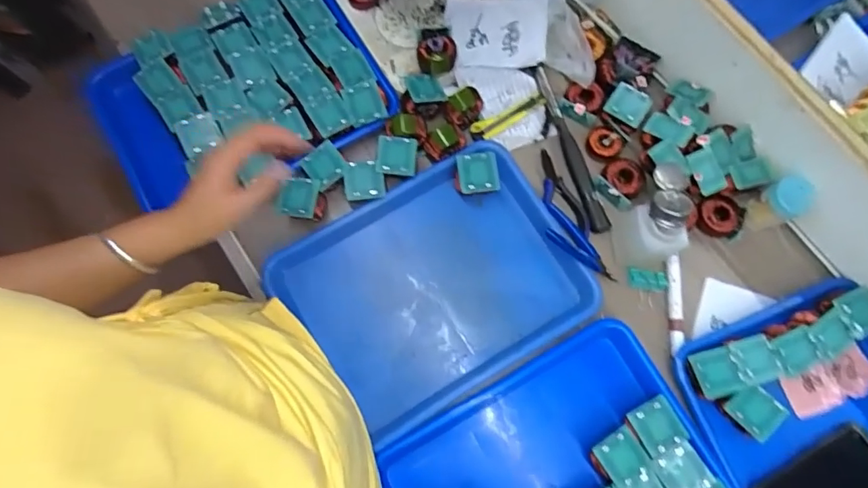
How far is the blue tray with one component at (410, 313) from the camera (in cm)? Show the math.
Edges: (324, 354), (549, 213)
Physical size across the line of sight ≈ 30.7 cm
Size in pixels = √((549 − 324)² + (354 − 213)²) = 266 px
Focal length ≈ 500 px
Distance = focal length × physical size / size in pixels = 500 × 30.7 / 266 = 57.7 cm
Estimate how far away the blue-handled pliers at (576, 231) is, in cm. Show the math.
Edges: (544, 149), (610, 279)
Physical size across the line of sight ≈ 17.3 cm
Size in pixels = √((610 − 544)² + (279 − 149)²) = 146 px
Distance = focal length × physical size / size in pixels = 500 × 17.3 / 146 = 59.2 cm
